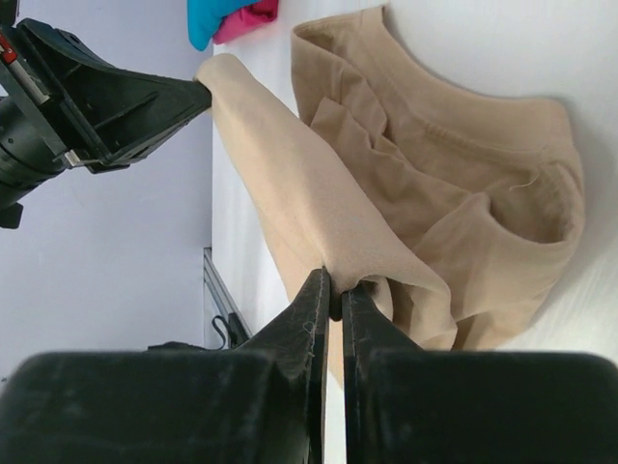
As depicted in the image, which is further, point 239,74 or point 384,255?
point 239,74

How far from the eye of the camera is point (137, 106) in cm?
29.9

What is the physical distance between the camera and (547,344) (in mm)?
192

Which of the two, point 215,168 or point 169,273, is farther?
point 169,273

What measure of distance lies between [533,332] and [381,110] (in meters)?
0.163

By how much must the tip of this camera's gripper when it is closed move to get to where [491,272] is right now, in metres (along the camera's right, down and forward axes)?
(0.077, 0.002, 0.042)

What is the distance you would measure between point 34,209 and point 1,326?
0.228 meters

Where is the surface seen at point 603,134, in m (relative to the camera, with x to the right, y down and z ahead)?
(0.121, -0.040, 0.160)

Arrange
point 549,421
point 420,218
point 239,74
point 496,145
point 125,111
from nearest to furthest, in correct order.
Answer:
point 549,421, point 496,145, point 420,218, point 239,74, point 125,111

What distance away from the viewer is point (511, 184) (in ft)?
0.646

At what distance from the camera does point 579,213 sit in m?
0.166

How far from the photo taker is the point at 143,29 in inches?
26.26

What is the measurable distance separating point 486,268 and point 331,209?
0.296 ft

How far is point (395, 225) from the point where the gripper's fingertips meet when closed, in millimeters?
112

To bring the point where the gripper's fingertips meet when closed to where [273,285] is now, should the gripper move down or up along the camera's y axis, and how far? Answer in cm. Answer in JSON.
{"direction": "down", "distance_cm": 5.0}

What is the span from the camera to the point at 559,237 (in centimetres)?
17.5

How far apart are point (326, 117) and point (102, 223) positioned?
0.598 metres

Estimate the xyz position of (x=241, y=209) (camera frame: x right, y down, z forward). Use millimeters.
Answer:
(-96, -33, 621)

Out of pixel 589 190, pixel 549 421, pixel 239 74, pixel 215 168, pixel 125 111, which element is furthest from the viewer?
pixel 215 168

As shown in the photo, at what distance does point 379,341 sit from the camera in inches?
3.27

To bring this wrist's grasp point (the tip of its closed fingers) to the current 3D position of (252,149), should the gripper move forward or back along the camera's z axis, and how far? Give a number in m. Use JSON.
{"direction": "forward", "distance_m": 0.056}

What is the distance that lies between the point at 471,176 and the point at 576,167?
0.186 ft

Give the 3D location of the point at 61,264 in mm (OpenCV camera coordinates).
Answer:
(-433, 57, 768)

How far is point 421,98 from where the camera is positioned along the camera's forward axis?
0.247m

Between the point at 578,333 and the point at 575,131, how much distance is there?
9.0cm

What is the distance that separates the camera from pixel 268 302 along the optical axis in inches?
21.77

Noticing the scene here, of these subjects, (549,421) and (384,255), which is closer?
(549,421)
